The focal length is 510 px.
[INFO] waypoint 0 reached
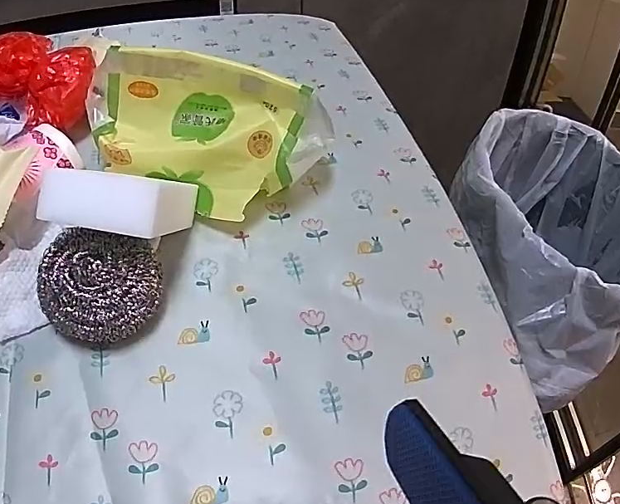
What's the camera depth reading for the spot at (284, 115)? 34.3 cm.
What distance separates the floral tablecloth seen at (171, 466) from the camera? 24.0 cm.
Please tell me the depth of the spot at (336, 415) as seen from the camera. 27.3 cm.
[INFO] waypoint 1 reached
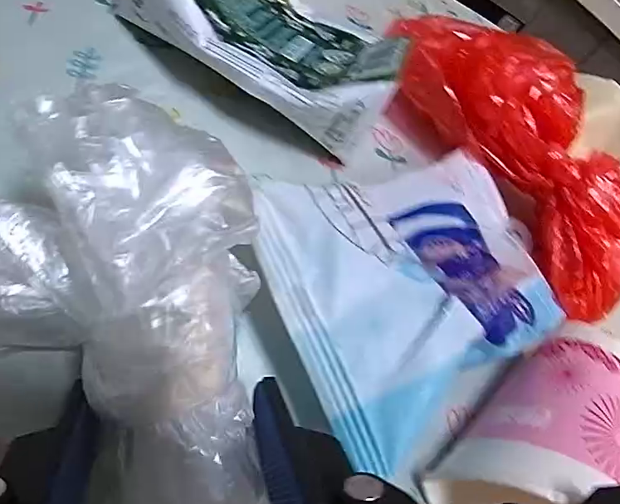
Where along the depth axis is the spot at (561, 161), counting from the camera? 21.1 cm.
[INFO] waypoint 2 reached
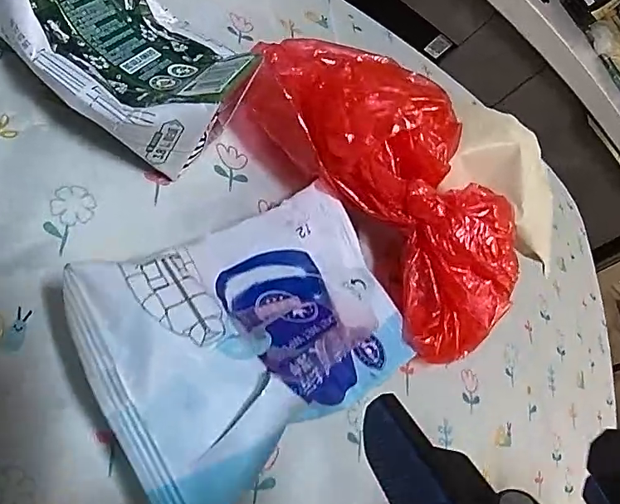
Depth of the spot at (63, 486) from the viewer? 12.4 cm.
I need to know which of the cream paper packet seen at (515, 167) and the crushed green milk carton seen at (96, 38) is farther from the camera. The cream paper packet.
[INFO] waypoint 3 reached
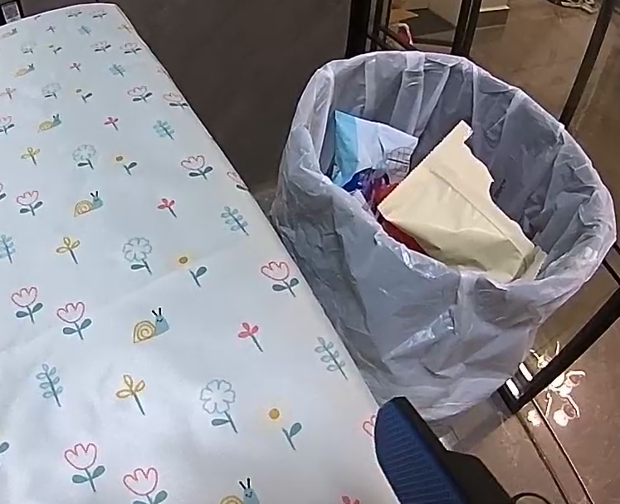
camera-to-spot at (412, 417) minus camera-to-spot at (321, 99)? -26.8 cm.
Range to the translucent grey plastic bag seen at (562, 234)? 37.7 cm.
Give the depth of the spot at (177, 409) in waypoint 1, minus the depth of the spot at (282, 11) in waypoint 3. -80.4 cm.
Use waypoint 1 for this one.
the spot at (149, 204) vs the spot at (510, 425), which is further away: The spot at (510, 425).
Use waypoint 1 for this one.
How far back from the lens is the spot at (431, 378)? 13.1 cm.
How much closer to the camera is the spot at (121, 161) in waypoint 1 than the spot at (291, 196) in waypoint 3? 24.3 cm.
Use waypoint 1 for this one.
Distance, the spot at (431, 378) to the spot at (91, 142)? 10.2 cm.
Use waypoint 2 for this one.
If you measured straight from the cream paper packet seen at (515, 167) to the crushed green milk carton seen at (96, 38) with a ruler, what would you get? 21.3 cm.
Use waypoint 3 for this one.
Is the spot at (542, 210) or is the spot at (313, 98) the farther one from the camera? The spot at (542, 210).
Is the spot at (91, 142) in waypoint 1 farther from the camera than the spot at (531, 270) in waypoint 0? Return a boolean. False
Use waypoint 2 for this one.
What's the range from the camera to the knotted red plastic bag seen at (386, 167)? 20.6 cm.
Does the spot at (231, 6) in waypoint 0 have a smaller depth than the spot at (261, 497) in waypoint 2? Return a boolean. False
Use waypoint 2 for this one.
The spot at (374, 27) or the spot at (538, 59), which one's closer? The spot at (374, 27).
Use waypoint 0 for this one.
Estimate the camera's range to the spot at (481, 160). 43.3 cm.
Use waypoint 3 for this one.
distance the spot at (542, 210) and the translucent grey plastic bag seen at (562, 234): 4.9 cm.
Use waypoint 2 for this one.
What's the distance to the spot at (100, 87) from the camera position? 15.6 cm.
